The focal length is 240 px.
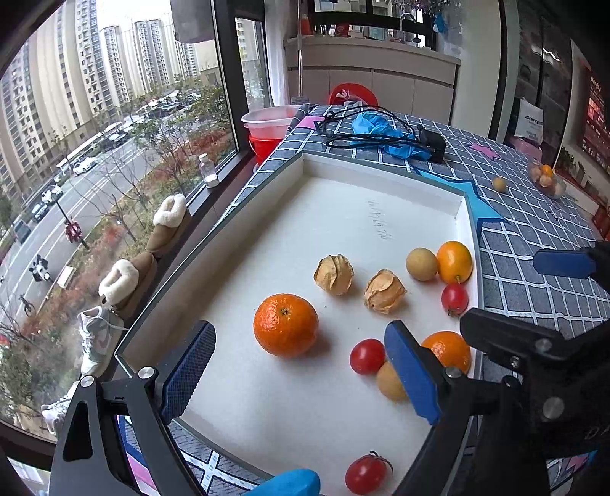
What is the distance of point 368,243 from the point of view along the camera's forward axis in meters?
0.205

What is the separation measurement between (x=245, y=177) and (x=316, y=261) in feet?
3.843

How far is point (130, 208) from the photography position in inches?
28.70

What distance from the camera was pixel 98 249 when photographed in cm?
61.3

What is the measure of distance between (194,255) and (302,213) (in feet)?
0.390

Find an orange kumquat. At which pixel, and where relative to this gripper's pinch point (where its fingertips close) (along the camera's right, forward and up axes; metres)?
(455, 261), offset (0.119, 0.021, 0.034)

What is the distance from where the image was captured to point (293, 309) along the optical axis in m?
0.128

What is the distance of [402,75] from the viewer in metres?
1.037

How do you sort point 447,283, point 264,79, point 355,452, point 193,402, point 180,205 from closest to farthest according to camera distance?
point 355,452 < point 193,402 < point 447,283 < point 180,205 < point 264,79

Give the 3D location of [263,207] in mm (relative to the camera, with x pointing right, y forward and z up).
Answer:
(-36, 227, 52)

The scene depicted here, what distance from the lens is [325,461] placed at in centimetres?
9.8

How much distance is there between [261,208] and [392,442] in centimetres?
22.2

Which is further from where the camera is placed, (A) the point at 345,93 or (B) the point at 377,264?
(A) the point at 345,93

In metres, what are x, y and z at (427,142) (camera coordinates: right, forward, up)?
(0.209, 0.305, 0.192)

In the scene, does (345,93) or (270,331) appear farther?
(345,93)

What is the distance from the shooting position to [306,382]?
0.132m

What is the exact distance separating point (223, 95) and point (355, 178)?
1.191m

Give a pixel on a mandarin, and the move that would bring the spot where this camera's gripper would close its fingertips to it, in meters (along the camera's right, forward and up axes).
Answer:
[286, 325], offset (-0.007, -0.007, 0.000)

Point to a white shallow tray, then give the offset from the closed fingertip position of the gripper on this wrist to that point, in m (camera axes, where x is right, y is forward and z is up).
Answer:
(381, 168), offset (0.095, 0.113, 0.140)

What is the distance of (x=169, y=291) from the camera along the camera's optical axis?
14.4 cm

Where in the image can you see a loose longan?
(498, 184)
